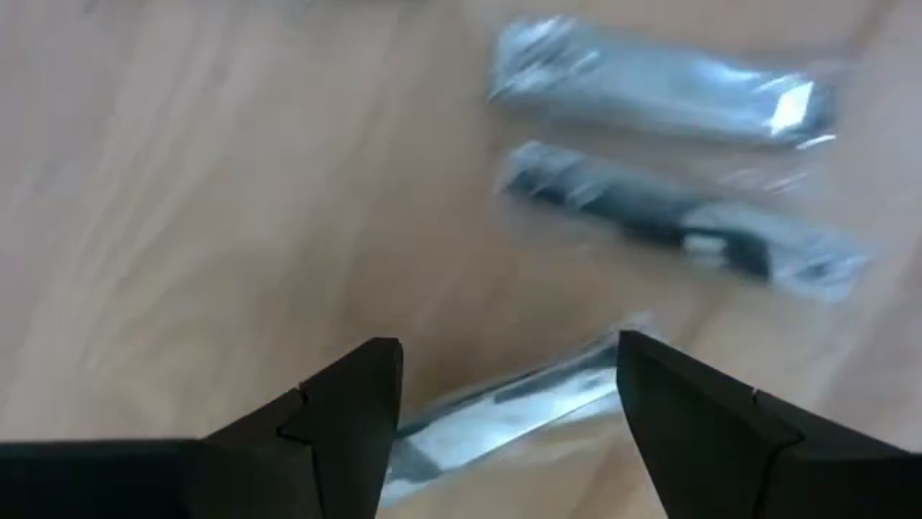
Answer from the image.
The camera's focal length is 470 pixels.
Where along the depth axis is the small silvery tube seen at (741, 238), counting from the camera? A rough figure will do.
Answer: It's about 4 in away.
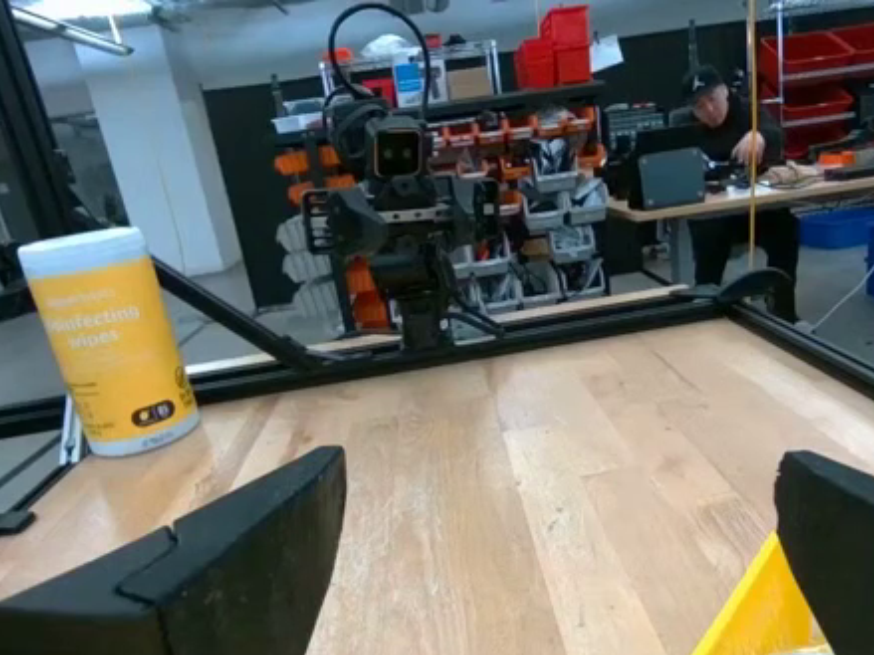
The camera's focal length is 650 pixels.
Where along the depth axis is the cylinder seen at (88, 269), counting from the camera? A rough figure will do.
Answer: It's about 23 in away.
